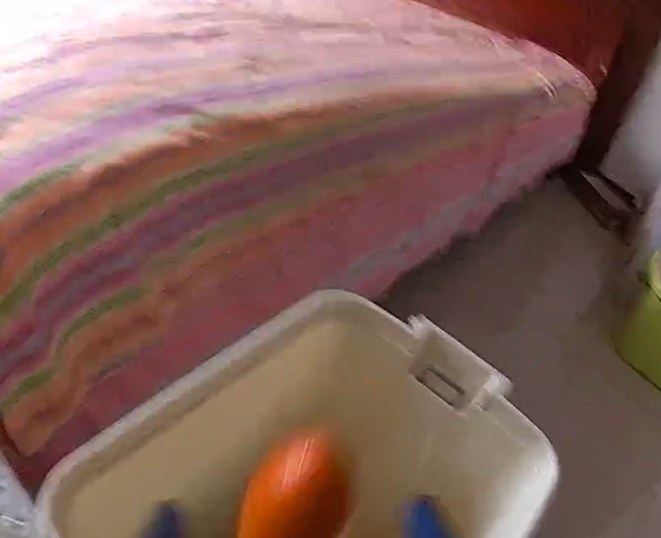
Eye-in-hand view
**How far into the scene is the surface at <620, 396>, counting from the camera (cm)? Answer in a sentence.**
The camera is separated from the surface at <620, 396> by 101.8 cm.

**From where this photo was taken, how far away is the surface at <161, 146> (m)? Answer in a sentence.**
The surface at <161, 146> appears at a camera distance of 0.387 m.

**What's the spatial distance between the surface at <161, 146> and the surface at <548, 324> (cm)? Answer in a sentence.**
The direct distance between the surface at <161, 146> and the surface at <548, 324> works out to 103.7 cm.

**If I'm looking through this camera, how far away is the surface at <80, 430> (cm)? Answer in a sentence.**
From where the picture was taken, the surface at <80, 430> is about 35.4 cm away.

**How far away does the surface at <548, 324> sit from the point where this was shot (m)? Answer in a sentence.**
Relative to the camera, the surface at <548, 324> sits at a depth of 1.150 m.

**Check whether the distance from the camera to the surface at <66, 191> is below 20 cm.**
no

